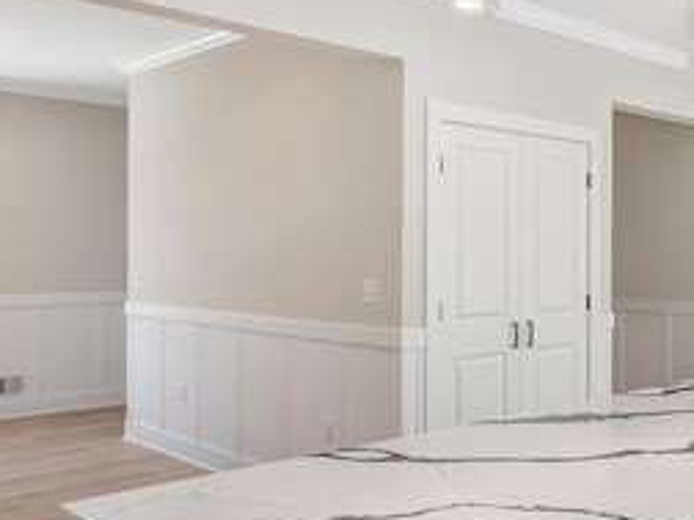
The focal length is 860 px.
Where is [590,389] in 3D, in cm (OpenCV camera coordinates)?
(139, 74, 474)

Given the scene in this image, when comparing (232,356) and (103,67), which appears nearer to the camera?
(232,356)

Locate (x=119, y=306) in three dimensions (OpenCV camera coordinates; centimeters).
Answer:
(-187, 40, 791)

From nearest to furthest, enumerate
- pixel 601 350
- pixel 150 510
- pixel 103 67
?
pixel 150 510 < pixel 601 350 < pixel 103 67

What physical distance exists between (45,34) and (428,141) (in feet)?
9.09

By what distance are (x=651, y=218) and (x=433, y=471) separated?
4.81 meters

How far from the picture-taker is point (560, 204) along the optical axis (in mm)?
4568

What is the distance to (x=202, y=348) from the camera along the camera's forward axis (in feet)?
18.3

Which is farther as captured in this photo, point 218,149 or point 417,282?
point 218,149

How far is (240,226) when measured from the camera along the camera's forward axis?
5250 mm

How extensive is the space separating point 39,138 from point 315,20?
4395 mm

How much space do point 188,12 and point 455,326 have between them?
72.0 inches

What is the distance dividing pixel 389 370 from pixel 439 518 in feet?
8.68

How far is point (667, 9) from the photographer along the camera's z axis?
13.9ft

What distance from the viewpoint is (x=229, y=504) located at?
159 centimetres

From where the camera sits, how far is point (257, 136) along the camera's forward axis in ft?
16.7

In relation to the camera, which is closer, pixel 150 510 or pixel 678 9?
pixel 150 510

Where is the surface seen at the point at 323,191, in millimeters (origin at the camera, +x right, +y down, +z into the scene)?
(-95, -352, 4526)

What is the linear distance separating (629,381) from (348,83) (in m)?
3.38

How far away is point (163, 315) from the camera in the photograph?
5966 mm

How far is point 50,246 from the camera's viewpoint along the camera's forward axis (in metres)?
7.61

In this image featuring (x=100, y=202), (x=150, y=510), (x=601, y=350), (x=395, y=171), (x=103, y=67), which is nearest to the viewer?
(x=150, y=510)

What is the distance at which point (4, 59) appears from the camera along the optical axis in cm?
644
